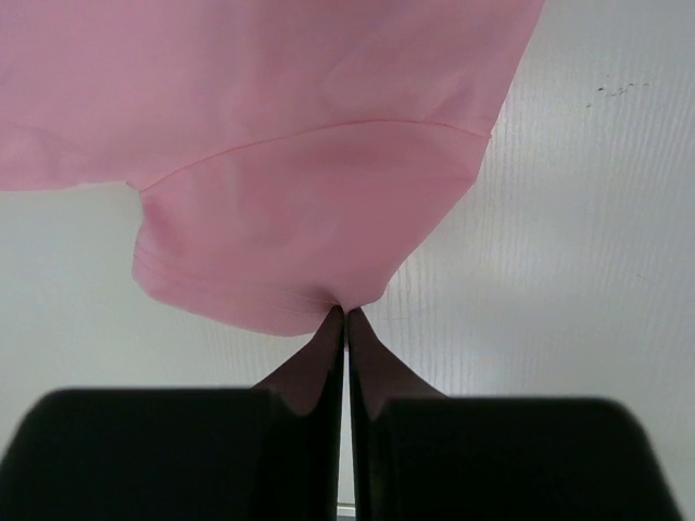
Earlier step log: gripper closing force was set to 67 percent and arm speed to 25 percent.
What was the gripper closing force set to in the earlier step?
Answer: 67 percent
How far is point (223, 369) from where the picture was taken? Give it in cm.
Answer: Around 26.3 cm
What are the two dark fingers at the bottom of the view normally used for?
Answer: They are used to grip and hold objects.
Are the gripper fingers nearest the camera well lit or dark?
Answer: They look dark, with very little detail visible on them.
Which one is farther, camera-wise: point (73, 317) or the pink sleeve located at (310, 228)?
Answer: Point (73, 317)
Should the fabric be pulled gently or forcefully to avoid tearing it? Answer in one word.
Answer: Gently
